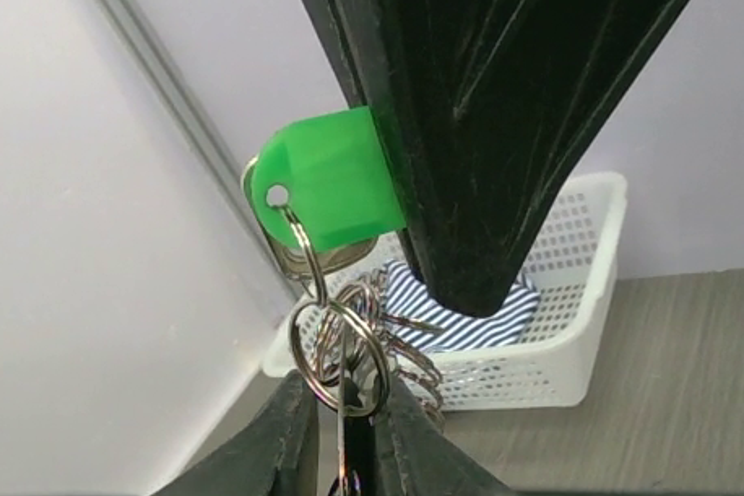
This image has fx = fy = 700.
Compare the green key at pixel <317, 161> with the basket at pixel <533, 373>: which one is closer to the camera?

green key

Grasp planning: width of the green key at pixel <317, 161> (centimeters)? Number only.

2.3

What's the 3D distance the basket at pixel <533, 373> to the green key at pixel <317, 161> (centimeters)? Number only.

51.2

